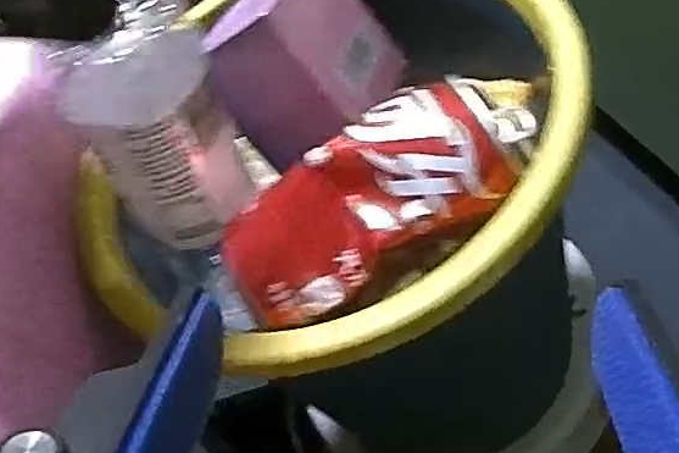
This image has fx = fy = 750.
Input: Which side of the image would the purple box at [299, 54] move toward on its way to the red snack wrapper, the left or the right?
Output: right
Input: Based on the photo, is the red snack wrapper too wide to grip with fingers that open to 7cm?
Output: No
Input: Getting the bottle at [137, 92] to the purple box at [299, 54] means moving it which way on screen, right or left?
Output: right
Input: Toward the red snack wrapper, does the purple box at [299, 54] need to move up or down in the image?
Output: down
